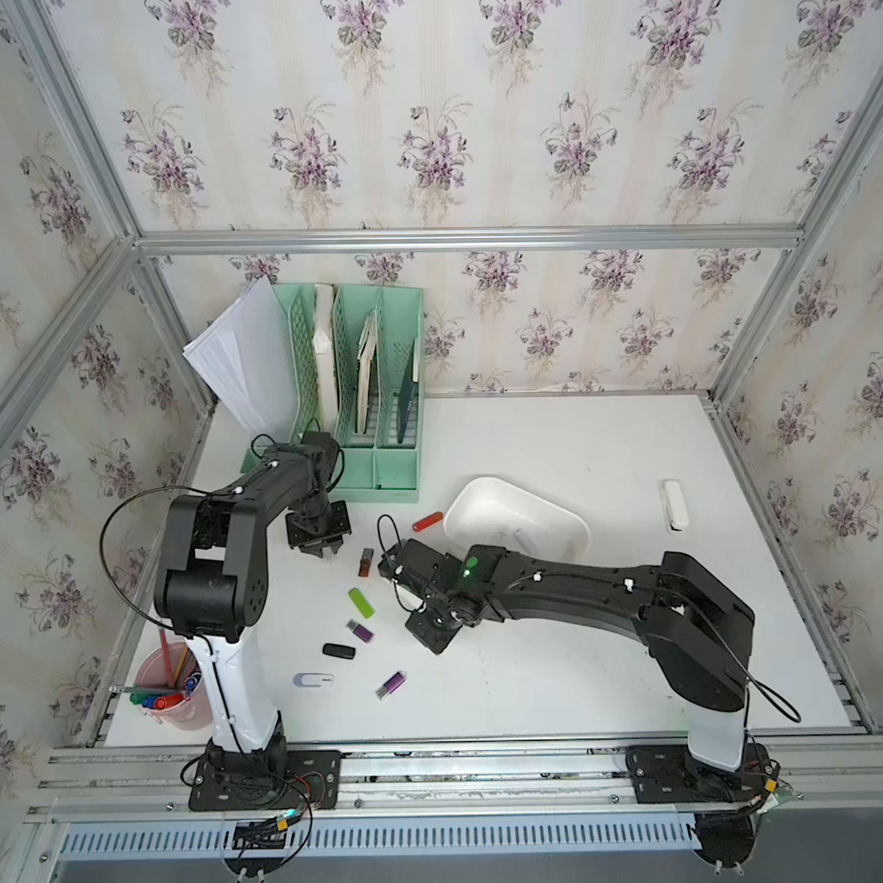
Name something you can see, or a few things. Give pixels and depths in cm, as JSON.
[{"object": "white paper stack", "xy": [261, 382], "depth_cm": 99.2}, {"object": "black usb flash drive", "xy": [347, 653], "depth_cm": 86.2}, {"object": "green usb flash drive", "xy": [363, 605], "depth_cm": 91.2}, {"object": "beige notebook in organizer", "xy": [363, 380], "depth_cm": 103.3}, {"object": "purple silver small usb drive", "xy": [361, 631], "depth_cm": 88.5}, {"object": "green desk file organizer", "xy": [355, 377], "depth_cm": 102.8}]
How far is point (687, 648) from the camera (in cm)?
45.8
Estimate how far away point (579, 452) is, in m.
1.135
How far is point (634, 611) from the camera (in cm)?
48.7
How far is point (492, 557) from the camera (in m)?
0.628
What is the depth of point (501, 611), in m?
0.601
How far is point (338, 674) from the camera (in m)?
0.850
